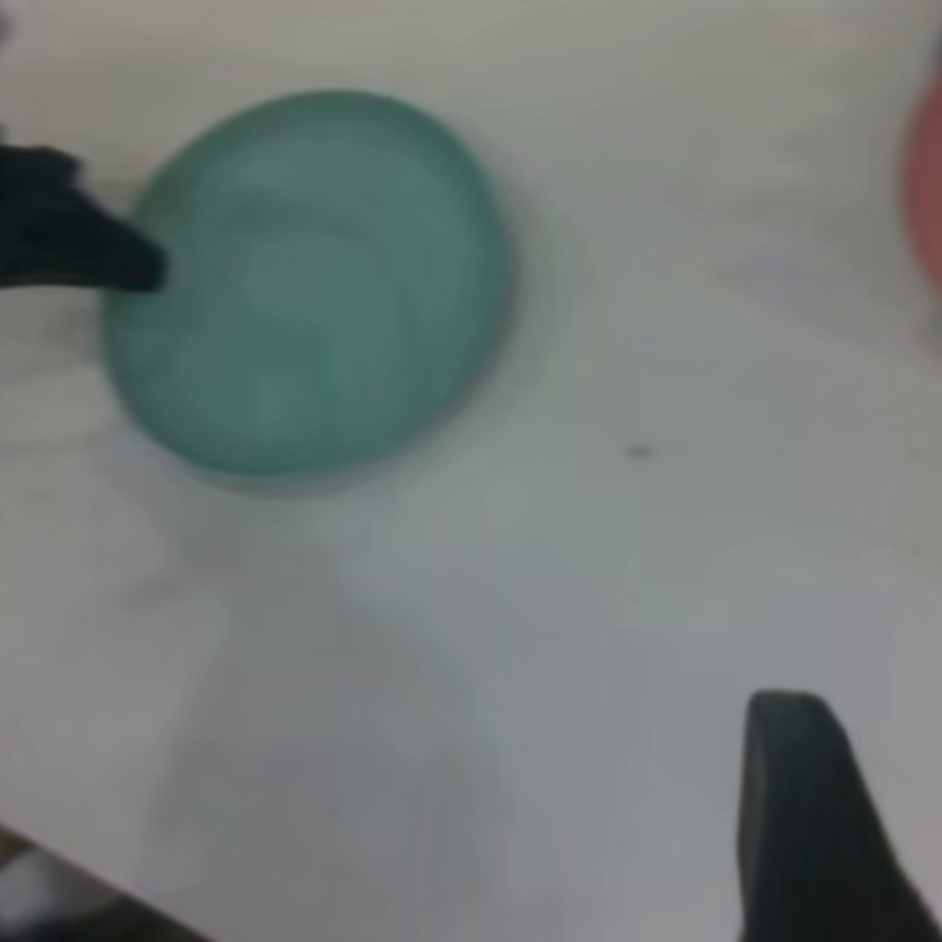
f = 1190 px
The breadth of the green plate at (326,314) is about 19.4 centimetres.
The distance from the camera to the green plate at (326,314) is 55.7 centimetres.
